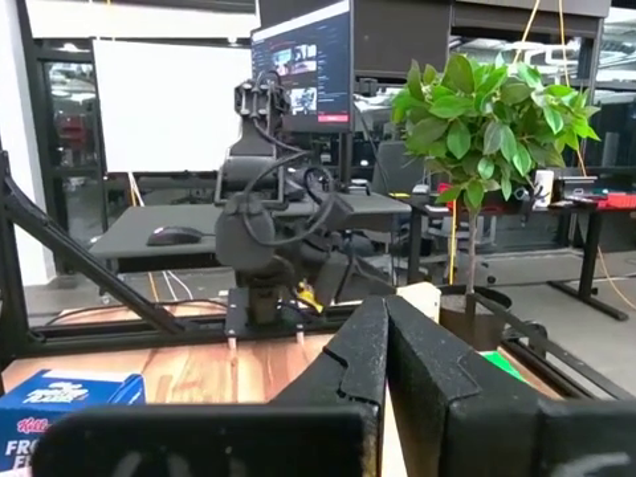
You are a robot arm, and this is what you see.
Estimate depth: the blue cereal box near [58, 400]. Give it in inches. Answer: about 10.3in
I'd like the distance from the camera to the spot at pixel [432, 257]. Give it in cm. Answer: about 351.2cm
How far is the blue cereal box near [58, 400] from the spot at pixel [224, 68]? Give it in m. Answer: about 3.406m
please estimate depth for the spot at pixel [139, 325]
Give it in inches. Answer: about 28.5in
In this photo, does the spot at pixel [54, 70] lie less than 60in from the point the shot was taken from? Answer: no
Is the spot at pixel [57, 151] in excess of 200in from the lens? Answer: no
